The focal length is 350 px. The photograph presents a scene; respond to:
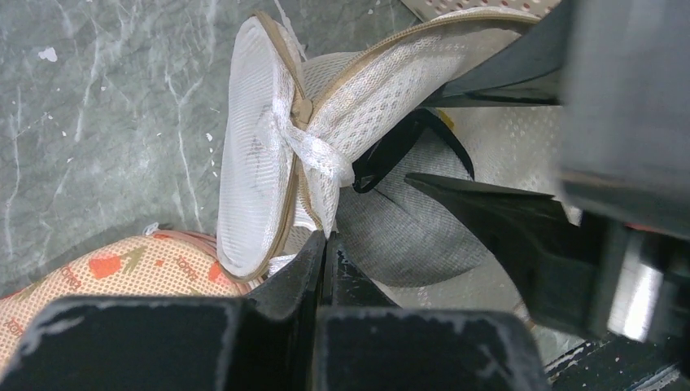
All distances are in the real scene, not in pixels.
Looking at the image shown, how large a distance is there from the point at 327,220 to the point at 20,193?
28.1cm

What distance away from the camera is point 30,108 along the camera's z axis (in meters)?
0.271

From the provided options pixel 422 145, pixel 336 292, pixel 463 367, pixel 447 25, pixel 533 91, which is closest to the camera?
pixel 463 367

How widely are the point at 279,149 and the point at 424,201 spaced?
122mm

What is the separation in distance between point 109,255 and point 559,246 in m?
0.277

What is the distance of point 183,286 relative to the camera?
0.844ft

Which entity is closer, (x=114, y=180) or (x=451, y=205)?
(x=451, y=205)

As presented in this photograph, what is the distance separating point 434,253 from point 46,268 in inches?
11.71

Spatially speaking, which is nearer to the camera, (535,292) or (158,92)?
(535,292)

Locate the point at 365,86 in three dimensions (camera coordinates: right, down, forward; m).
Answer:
(0.008, -0.043, 0.135)

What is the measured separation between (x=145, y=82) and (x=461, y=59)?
25.1cm

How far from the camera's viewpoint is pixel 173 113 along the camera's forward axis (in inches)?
11.19

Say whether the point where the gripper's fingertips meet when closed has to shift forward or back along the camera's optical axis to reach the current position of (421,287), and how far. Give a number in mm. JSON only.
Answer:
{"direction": "forward", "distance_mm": 77}

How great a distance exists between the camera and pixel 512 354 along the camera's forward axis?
3.1 cm

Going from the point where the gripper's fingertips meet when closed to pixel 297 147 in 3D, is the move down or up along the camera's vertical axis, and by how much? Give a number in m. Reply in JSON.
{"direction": "up", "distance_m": 0.036}

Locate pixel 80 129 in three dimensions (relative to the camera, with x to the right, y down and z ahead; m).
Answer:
(-0.209, -0.054, 0.276)

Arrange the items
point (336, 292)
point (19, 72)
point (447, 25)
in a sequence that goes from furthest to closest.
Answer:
point (19, 72), point (447, 25), point (336, 292)

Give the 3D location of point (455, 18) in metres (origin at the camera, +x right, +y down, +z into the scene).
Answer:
(0.043, -0.069, 0.135)

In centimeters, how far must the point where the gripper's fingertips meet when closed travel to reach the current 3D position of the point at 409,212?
9.8

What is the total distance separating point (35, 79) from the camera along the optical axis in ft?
0.889

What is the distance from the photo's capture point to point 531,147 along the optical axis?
193 mm

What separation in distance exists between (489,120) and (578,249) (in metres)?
0.145

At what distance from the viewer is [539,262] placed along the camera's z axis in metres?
0.097

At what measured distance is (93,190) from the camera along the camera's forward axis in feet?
0.911

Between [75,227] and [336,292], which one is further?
[75,227]

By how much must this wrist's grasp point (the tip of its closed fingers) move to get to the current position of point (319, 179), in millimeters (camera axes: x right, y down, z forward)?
(-3, -24, -16)

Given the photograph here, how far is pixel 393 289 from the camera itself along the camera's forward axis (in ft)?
0.740
